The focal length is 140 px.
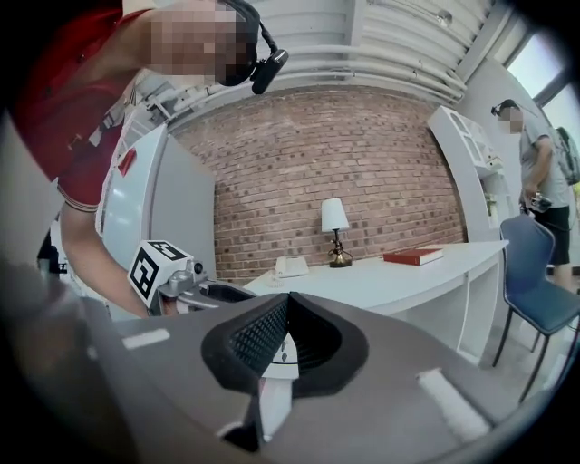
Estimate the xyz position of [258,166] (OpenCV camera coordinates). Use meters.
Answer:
(-0.266, -0.491, 1.018)

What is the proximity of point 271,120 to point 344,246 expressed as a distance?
1275 mm

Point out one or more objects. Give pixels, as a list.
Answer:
- blue chair (536, 283)

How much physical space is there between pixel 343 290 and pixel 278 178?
2.852 feet

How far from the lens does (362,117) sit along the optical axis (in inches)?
39.02

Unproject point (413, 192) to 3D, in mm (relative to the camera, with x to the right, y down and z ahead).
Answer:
(970, -283, 863)

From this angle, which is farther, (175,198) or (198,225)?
(198,225)

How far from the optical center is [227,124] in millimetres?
1132

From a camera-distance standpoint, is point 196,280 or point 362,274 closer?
point 196,280

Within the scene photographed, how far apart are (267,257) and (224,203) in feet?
1.812

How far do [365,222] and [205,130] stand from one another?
5.985 feet

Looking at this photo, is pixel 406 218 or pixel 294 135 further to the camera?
pixel 294 135

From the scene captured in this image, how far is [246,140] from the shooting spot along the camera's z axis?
3.516 ft

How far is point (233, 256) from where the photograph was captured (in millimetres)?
944

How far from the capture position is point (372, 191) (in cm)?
90.2

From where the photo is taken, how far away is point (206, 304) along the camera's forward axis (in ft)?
0.418

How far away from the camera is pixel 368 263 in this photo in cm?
69.7

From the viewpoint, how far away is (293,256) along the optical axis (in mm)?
899
